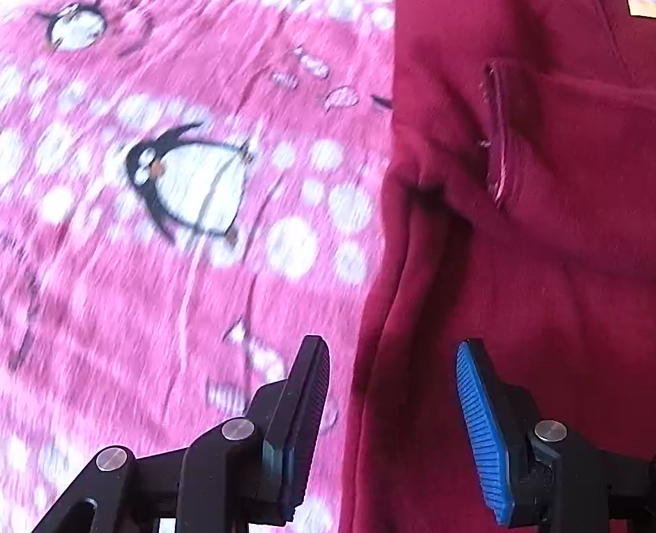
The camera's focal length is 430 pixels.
distance from camera to the point at (146, 504): 71 mm.
farther from camera (the point at (575, 387) vs the point at (303, 376)): The point at (575, 387).
est. distance the point at (567, 113) to the point at (97, 16): 242 mm.
sensor-to-point at (97, 16) distance: 173 mm.
measured depth of the point at (567, 113): 168 mm.
